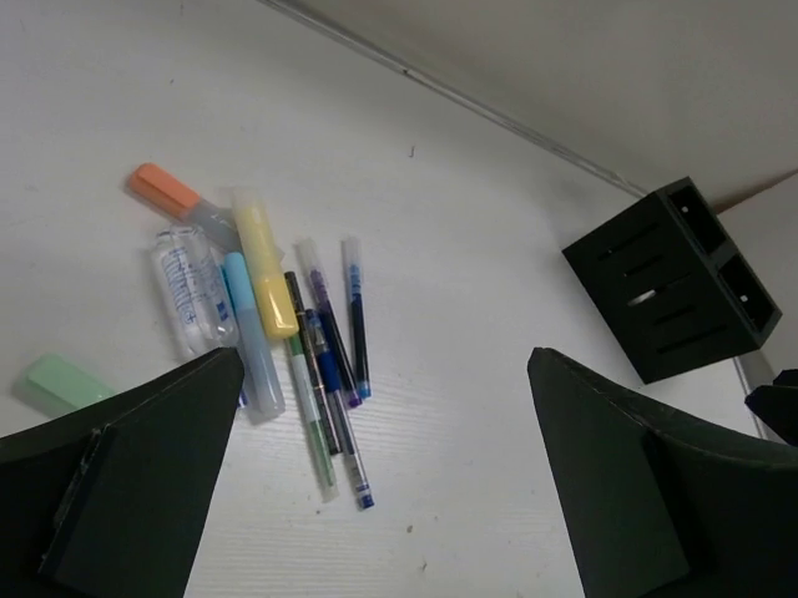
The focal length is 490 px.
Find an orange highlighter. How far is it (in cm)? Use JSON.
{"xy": [151, 181], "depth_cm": 33.8}
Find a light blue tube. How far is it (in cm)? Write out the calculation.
Position in the image: (267, 399)
Opposite edges: (228, 255), (271, 416)
Size in the image = sqrt((271 - 228)^2 + (416 - 255)^2) = 167 px
True size: about 11.7 cm
Distance = focal length * true size / size in the image = 490 * 11.7 / 167 = 34.3 cm
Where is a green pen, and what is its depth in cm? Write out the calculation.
Position in the image: (303, 385)
Opposite edges: (290, 337), (332, 499)
Size in the image = sqrt((332 - 290)^2 + (499 - 337)^2) = 167 px
True size: about 11.5 cm
Distance = focal length * true size / size in the image = 490 * 11.5 / 167 = 33.7 cm
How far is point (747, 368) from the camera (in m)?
0.737
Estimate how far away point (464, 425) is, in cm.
40.9
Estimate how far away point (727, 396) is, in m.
0.658
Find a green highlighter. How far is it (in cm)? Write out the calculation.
Position in the image: (54, 376)
Opposite edges: (60, 399), (79, 368)
Size in the image = sqrt((79 - 60)^2 + (399 - 368)^2) = 36 px
True size: about 1.9 cm
Distance = focal length * true size / size in the image = 490 * 1.9 / 36 = 25.9 cm
